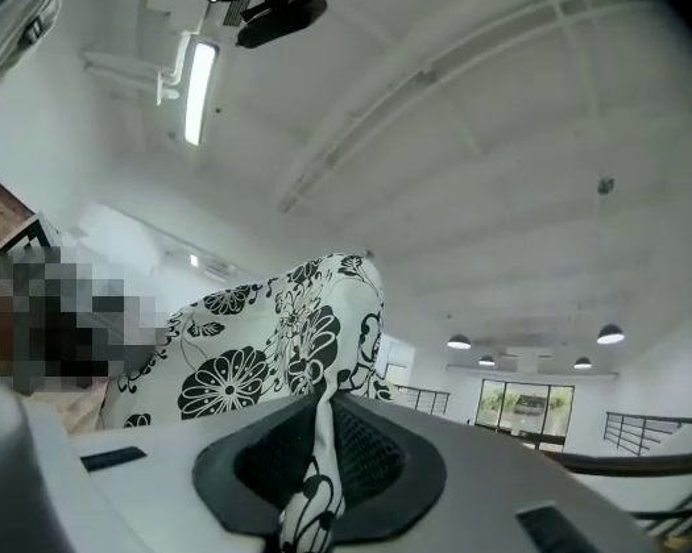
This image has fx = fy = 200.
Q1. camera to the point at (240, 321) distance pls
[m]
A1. I'd estimate 0.195 metres.

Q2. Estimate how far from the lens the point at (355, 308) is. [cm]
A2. Estimated at 13.1 centimetres.

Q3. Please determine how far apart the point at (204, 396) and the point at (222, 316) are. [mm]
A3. roughly 90 millimetres

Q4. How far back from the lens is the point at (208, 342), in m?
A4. Maybe 0.172 metres.

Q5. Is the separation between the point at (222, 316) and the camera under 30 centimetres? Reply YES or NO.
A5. YES

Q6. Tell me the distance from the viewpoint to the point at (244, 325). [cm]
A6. I'd estimate 19.2 centimetres.

